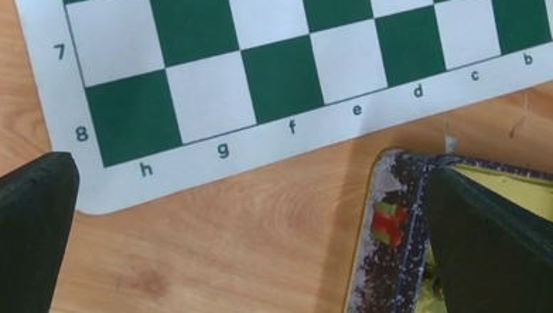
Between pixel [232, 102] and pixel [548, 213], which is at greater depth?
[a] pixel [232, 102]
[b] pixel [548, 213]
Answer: [b] pixel [548, 213]
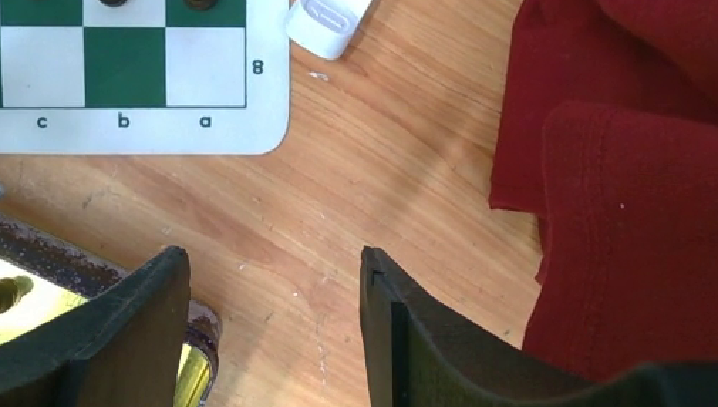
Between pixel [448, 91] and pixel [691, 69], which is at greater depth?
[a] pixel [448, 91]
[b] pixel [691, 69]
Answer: [a] pixel [448, 91]
